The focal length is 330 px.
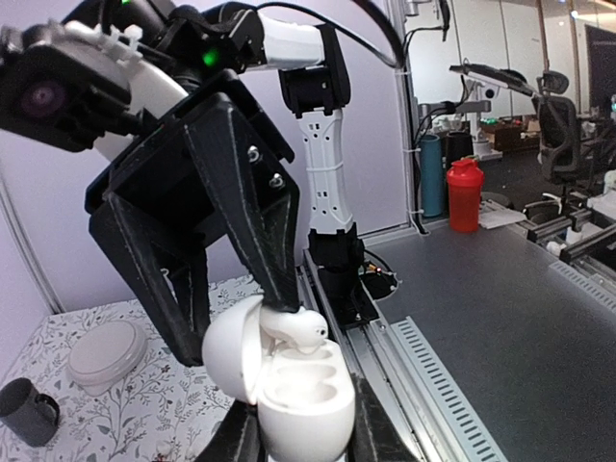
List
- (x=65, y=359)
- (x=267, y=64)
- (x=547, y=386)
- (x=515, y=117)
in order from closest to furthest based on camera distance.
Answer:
1. (x=267, y=64)
2. (x=547, y=386)
3. (x=65, y=359)
4. (x=515, y=117)

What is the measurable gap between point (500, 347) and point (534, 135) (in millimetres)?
4691

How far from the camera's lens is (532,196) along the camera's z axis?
2540mm

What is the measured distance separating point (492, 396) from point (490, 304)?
19.5 centimetres

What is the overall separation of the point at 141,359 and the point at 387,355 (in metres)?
0.431

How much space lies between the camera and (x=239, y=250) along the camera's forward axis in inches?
4.22

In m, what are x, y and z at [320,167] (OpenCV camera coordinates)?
(0.022, -0.088, 0.486)

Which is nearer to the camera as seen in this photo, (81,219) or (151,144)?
(151,144)

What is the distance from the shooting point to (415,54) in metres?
0.645

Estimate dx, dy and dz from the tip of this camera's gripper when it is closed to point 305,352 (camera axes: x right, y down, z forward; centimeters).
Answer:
(0.0, -1.3, 0.2)

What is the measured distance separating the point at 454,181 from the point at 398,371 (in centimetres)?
46.7

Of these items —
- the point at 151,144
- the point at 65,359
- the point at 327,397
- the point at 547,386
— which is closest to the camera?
the point at 327,397

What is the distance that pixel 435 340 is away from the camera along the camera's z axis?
0.458 m

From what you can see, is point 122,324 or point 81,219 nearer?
point 122,324

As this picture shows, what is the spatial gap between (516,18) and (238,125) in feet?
17.124

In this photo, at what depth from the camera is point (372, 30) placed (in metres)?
0.631

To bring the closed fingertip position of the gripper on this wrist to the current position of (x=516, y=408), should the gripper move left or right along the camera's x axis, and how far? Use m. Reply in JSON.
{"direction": "right", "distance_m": 0.264}

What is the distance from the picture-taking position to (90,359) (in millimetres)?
488

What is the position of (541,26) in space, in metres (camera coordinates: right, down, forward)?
(3.479, -2.951, 3.332)

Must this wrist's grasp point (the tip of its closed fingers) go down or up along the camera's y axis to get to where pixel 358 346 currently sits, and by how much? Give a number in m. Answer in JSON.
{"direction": "down", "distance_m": 0.133}

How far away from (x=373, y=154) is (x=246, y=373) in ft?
2.378

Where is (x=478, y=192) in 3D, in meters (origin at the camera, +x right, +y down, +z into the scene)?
(0.407, -0.079, 0.694)

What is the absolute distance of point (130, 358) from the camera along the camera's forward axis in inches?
19.66

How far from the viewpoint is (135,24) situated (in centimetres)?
14.3

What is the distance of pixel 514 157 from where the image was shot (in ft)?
12.167

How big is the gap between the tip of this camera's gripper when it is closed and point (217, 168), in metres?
0.082
